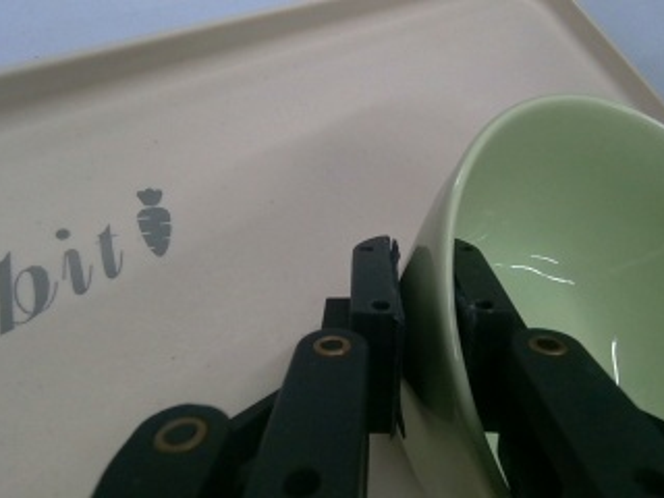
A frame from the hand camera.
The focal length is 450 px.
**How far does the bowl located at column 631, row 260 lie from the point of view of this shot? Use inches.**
Around 5.3 in.

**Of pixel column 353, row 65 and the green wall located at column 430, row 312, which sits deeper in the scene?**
Pixel column 353, row 65 is deeper.

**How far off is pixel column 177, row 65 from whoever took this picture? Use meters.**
0.145 m.

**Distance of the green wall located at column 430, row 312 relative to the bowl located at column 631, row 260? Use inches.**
It comes to 3.9 in.

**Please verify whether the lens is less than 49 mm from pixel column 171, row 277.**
nope

